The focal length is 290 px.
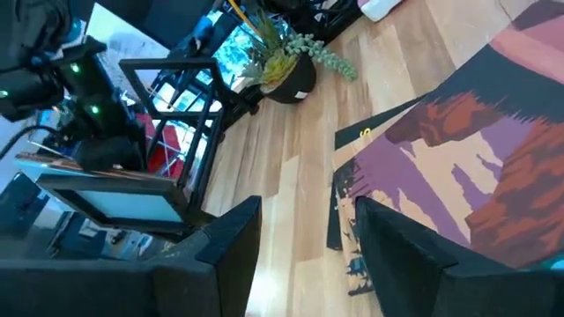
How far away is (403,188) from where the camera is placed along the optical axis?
0.814 ft

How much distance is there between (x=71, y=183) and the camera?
401 mm

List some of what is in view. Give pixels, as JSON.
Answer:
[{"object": "printed paper book cover", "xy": [476, 167]}]

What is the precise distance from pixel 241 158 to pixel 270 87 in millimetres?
178

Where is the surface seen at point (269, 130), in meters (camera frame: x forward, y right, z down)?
(0.553, -0.030, -0.060)

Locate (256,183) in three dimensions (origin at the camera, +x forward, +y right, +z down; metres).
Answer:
(0.496, -0.048, 0.038)

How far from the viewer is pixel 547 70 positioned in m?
0.203

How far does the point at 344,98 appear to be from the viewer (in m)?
0.418

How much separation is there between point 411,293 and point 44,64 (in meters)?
0.477

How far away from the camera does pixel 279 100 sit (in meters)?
0.499

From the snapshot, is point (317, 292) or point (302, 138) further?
point (302, 138)

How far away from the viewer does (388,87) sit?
35.8 cm

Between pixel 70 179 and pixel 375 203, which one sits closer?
pixel 375 203

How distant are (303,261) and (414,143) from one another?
178mm

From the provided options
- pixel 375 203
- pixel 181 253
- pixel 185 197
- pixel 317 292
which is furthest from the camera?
pixel 185 197

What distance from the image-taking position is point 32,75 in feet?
1.180

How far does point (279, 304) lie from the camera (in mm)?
324

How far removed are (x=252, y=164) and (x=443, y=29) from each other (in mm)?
362
